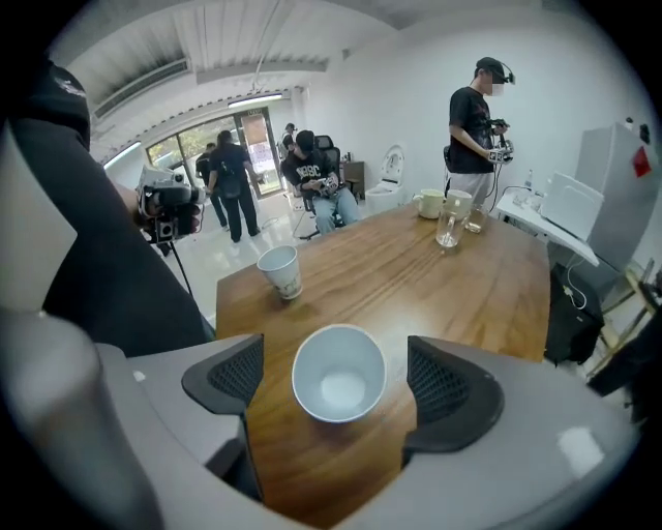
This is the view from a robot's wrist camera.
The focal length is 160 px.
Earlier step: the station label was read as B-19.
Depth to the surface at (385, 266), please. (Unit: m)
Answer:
The camera is 0.343 m from the surface at (385, 266).
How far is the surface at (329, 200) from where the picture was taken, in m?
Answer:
It's roughly 1.423 m from the lens.
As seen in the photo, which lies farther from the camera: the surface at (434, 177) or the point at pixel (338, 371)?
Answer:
That would be the surface at (434, 177).
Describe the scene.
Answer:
A wide-angle view shows a gripper over a wooden table with several cups and glasses on it. Several people are in the bright room, some holding handheld devices, and one is seated. There are glass doors in the background and a white table to the right.
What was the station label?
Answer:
The station label was B-19.
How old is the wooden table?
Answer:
Can't tell from the photo.
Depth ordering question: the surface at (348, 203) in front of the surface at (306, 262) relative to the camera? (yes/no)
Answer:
no
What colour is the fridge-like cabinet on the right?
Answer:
Grey
